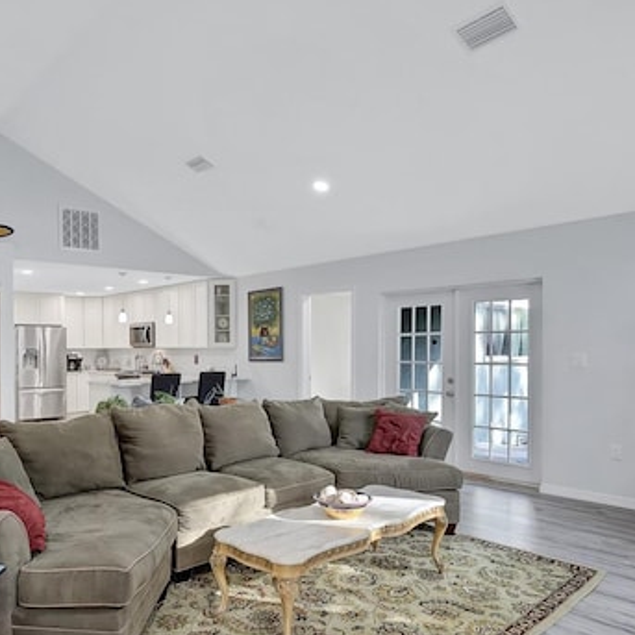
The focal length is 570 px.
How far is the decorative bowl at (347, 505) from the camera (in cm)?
295.9
